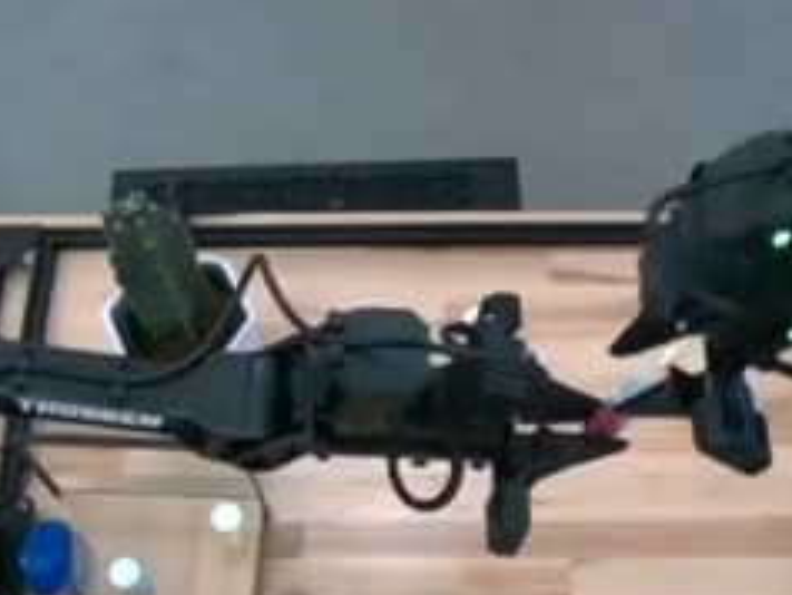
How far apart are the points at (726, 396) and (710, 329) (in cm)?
4.5
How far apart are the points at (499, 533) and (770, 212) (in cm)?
26.9
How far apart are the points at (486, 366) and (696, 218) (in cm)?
16.3
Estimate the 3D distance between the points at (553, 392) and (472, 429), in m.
0.075
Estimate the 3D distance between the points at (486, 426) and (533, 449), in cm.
3.6
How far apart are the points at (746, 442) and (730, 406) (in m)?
0.023
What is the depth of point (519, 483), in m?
0.688
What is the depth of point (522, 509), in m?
0.678
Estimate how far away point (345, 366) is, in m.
0.642
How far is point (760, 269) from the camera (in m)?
0.616
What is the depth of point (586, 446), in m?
0.738
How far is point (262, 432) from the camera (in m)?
0.693
